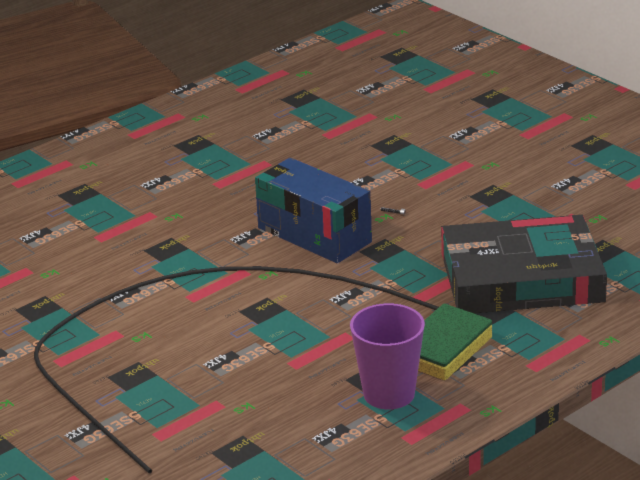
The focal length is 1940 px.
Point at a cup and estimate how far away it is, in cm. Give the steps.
Pixel: (388, 353)
Edges: (387, 304), (387, 408)
Apparent span = 408 - 304 = 104 px
Physical span ≈ 11.4 cm
Distance from the camera = focal length × physical span / apparent span = 1940 × 11.4 / 104 = 212.7 cm
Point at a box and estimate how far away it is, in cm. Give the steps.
Pixel: (523, 264)
Edges: (446, 270), (599, 257)
Apparent span = √((599 - 446)² + (270 - 257)²) = 154 px
Physical span ≈ 18.2 cm
Distance from the camera = focal length × physical span / apparent span = 1940 × 18.2 / 154 = 229.3 cm
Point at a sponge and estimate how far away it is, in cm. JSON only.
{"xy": [451, 340], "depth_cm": 218.9}
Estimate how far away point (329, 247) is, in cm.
237.8
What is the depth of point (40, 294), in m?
2.350
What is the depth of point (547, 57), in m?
2.838
